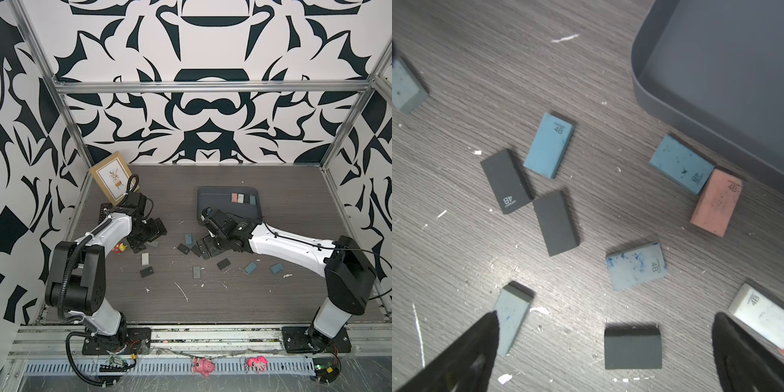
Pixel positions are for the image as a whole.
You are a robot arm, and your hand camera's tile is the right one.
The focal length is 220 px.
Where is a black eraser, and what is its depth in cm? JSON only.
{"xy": [633, 348], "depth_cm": 16.9}
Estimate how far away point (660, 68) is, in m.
0.181
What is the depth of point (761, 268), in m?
0.175
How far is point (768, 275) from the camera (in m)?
0.175
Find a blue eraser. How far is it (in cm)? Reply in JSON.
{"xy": [681, 162], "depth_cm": 17.0}
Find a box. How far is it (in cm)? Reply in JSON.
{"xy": [782, 101], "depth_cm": 17.5}
